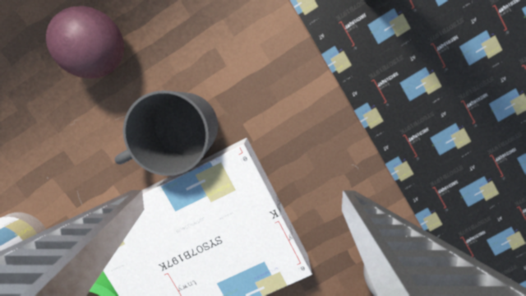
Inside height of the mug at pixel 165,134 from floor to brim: 0.070 metres
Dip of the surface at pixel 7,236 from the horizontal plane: 90°
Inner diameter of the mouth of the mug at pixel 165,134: 0.072 metres
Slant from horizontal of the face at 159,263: 0°
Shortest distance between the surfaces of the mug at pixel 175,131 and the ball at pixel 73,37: 0.048 metres
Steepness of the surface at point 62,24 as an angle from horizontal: 25°
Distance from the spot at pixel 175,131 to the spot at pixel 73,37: 0.129 metres
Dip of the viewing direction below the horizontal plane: 80°
